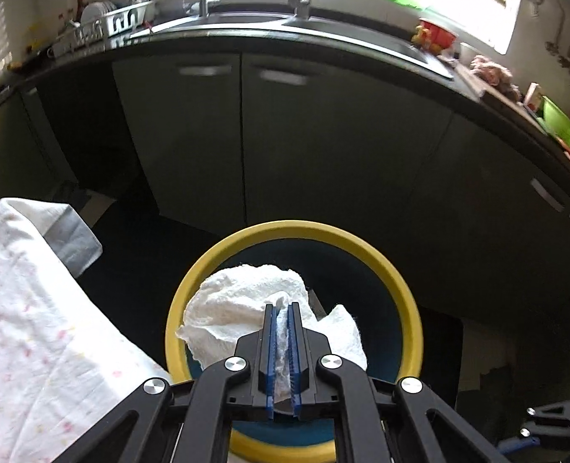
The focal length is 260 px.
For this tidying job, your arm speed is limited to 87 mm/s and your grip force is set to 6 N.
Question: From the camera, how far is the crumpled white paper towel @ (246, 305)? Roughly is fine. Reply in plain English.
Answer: It's about 13 cm away.

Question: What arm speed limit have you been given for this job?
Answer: My arm speed is limited to 87 mm/s.

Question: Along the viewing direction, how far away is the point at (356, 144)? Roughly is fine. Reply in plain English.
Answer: About 49 cm.

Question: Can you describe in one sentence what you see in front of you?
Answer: My gripper is at a crumpled white sheet over a round bin with a yellow rim, in a kitchen with dark cabinets, a sink and a table with a patterned white cloth.

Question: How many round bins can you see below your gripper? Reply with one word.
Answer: One

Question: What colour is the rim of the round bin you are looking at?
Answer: The rim of the bin is yellow.

